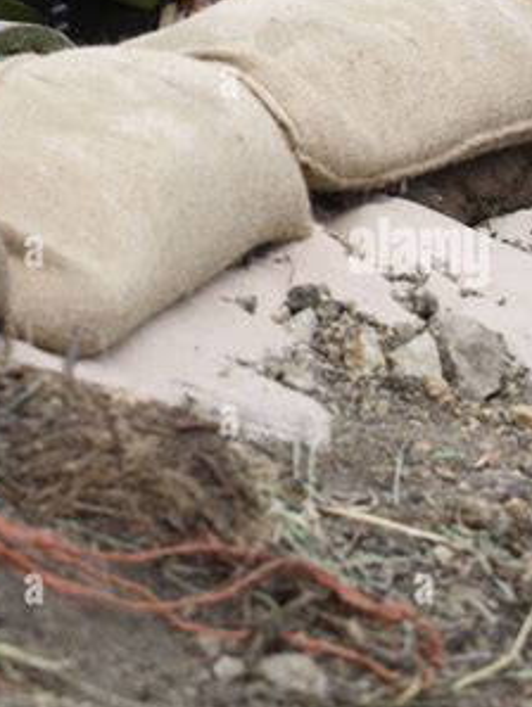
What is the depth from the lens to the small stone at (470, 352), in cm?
455.5
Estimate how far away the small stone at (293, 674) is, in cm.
331.4
